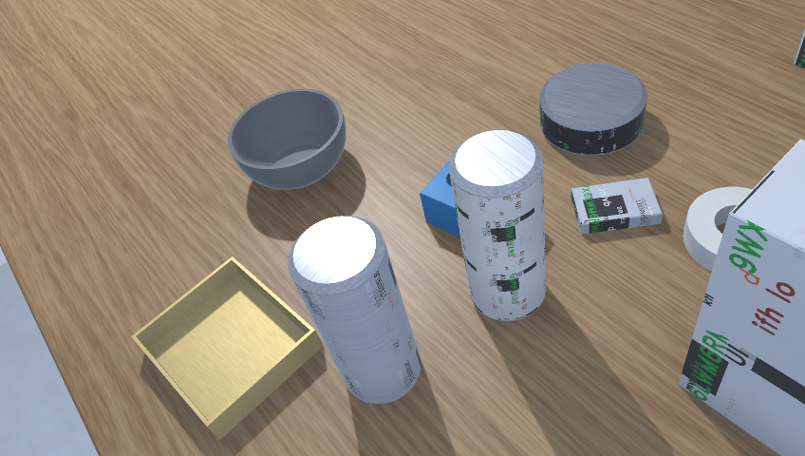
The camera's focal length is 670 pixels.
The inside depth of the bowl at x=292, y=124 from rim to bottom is 1.8 inches.
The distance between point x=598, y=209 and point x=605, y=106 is 3.6 inches.
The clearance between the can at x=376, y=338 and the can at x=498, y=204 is 2.0 inches.
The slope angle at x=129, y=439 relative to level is 0 deg.
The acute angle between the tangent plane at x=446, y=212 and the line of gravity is 0 deg.
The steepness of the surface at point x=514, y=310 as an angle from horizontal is 90 deg.
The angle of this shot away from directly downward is 41 deg.
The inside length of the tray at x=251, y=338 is 3.9 inches.
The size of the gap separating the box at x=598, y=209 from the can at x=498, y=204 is 1.9 inches.
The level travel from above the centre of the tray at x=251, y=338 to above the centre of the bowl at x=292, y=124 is 7.3 inches.
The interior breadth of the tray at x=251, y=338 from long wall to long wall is 3.4 inches.
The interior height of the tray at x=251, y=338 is 0.8 inches.
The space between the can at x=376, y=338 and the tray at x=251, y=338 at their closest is 0.9 inches.
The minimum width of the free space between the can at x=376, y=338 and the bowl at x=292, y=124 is 5.8 inches.
